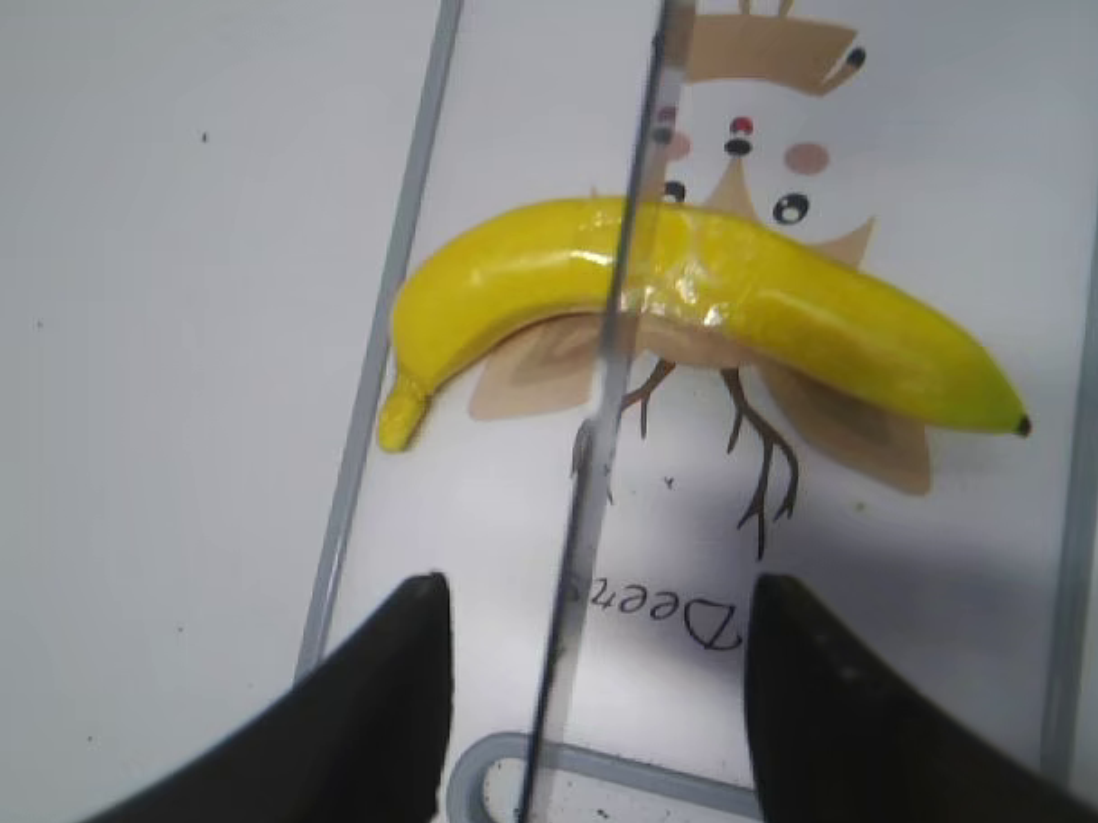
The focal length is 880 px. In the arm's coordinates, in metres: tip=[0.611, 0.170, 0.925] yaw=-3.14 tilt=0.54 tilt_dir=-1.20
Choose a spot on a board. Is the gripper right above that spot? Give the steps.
Board: at (956, 526)
Going straight down, the gripper lands at: (689, 589)
Offset right in the picture ≈ 0.071 m
Offset up in the picture ≈ 0.019 m
Picture right, in the arm's axes = (cos(yaw), sin(yaw)) = (cos(-3.14), sin(-3.14)) = (-1.000, -0.002)
Picture up, in the arm's axes = (-sin(yaw), cos(yaw)) = (0.002, -1.000)
Move = offset right * picture right + offset up * picture up = 0.071 * (-1.000, -0.002) + 0.019 * (0.002, -1.000) = (-0.071, -0.019) m
Goal = tip + move = (0.611, 0.170) + (-0.071, -0.019) = (0.540, 0.151) m
Distance to move = sqrt((-0.071)^2 + (-0.019)^2) = 0.073 m
Lined up (within 0.02 m)? 0.073 >= 0.02, so no
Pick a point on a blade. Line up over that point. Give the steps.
Blade: at (607, 453)
Going straight down, the gripper lands at: (689, 589)
Offset right in the picture ≈ -0.023 m
Offset up in the picture ≈ 0.038 m
Picture right, in the arm's axes = (cos(yaw), sin(yaw)) = (cos(-3.14), sin(-3.14)) = (-1.000, -0.002)
Picture up, in the arm's axes = (-sin(yaw), cos(yaw)) = (0.002, -1.000)
Move = offset right * picture right + offset up * picture up = -0.023 * (-1.000, -0.002) + 0.038 * (0.002, -1.000) = (0.023, -0.038) m
Goal = tip + move = (0.611, 0.170) + (0.023, -0.038) = (0.634, 0.132) m
Distance to move = sqrt(0.023^2 + (-0.038)^2) = 0.044 m
Lined up before the move (within 0.02 m)? 0.044 >= 0.02, so no
